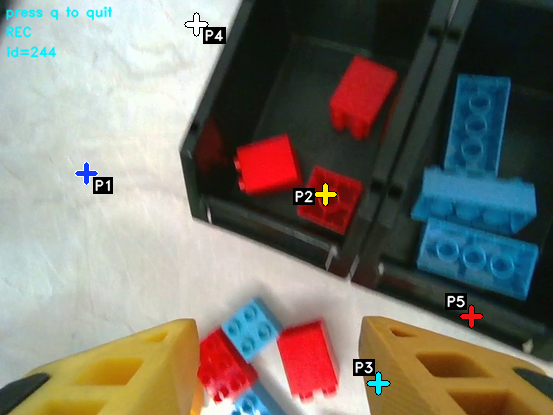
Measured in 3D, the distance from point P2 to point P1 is nine inches.
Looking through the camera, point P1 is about twelve inches away.
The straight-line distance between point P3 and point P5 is six inches.
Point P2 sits nine inches from the camera.
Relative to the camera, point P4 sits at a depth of twelve inches.
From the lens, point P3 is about three inches away.
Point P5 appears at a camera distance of eight inches.
